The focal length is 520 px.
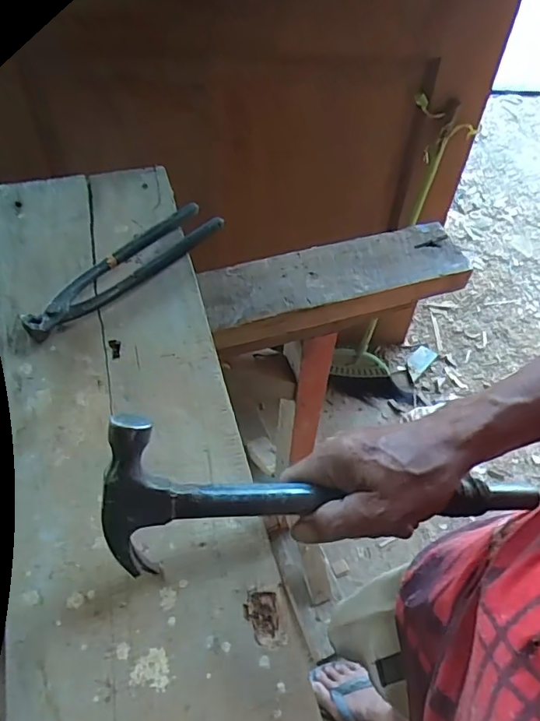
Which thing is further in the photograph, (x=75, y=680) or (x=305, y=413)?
(x=305, y=413)

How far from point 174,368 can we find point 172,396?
29 millimetres

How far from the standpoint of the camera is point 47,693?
0.316m

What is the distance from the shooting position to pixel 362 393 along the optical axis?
1.473 m

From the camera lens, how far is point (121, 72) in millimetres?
1033

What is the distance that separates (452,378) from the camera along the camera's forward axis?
4.899ft

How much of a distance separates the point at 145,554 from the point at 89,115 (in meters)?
1.082

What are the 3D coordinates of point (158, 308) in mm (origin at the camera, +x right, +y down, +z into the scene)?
(-105, -49, 490)

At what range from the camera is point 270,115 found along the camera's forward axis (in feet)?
3.447

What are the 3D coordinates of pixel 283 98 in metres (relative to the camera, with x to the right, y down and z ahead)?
(0.025, -0.482, 0.957)

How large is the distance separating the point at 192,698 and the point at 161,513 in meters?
0.112

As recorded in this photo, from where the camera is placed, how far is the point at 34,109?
1007mm

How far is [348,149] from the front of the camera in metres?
1.092

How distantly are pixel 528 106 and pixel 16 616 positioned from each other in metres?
2.855

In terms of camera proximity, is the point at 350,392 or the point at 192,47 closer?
the point at 192,47

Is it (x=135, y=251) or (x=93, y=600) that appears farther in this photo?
(x=135, y=251)

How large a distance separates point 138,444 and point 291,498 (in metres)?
0.114

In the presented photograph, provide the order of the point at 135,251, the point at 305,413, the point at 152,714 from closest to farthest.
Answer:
1. the point at 152,714
2. the point at 135,251
3. the point at 305,413

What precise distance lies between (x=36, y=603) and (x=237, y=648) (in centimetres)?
13.6

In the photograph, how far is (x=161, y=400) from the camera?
430 mm

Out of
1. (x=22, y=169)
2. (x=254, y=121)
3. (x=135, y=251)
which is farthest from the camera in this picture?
(x=22, y=169)

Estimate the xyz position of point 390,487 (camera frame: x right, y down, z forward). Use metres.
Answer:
(0.078, 0.083, 0.340)

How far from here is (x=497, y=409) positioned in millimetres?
344
